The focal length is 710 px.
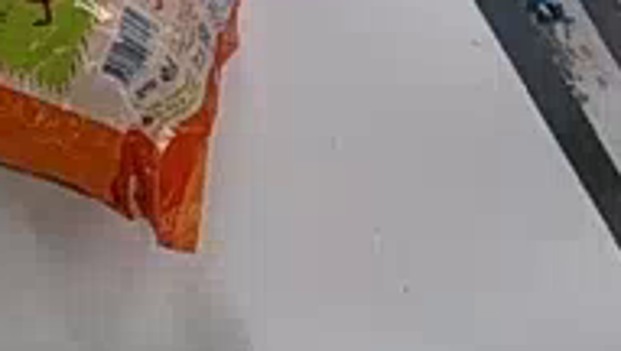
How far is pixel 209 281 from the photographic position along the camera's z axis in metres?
0.315

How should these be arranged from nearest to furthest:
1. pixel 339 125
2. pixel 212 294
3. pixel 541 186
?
1. pixel 212 294
2. pixel 339 125
3. pixel 541 186

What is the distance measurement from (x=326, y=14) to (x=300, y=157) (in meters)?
0.115

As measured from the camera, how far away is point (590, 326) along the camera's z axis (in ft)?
1.580

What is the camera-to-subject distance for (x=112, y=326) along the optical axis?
0.277 meters

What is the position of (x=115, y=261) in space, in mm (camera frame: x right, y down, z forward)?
(-81, 36, 289)

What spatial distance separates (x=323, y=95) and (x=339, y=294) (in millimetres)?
117

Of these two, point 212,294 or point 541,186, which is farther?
point 541,186

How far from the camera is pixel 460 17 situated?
546 millimetres

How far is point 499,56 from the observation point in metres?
0.557

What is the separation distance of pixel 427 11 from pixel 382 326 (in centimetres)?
25.2

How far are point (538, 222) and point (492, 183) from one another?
4.1cm

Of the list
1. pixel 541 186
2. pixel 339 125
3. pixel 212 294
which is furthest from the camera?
pixel 541 186

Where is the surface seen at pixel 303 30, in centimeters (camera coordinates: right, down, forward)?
(-0.5, -8.8, 42.9)

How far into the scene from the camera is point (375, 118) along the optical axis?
0.436 metres

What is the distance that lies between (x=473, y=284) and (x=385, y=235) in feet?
0.215

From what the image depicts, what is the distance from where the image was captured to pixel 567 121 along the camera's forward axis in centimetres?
225.4

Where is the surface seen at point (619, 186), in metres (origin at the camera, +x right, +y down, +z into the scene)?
(0.892, 0.025, 2.278)

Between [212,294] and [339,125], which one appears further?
[339,125]

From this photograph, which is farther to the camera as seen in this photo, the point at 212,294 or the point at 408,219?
the point at 408,219

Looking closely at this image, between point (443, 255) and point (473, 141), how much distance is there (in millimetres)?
99

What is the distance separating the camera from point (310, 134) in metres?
0.396

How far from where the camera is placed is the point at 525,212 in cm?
49.0
